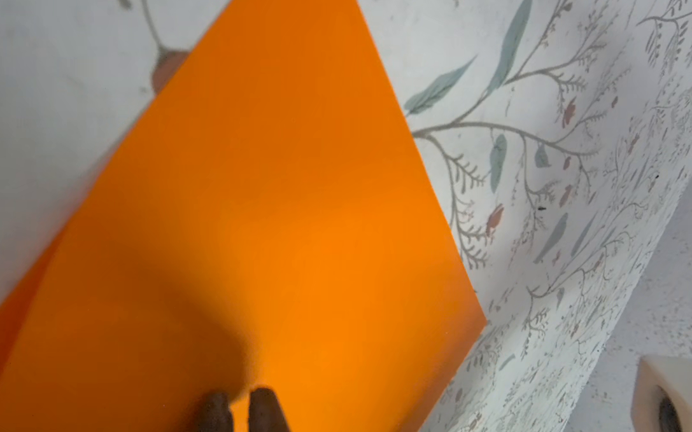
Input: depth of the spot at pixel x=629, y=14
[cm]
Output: 20.0 centimeters
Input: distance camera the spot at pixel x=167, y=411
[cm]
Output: 8.3 centimeters
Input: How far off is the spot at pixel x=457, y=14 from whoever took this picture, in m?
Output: 0.106 meters
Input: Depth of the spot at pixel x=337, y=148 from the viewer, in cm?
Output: 9.1 centimeters
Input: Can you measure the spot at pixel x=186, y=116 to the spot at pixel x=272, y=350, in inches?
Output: 2.4 inches
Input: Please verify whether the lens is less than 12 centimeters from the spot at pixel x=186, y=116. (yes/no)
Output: yes
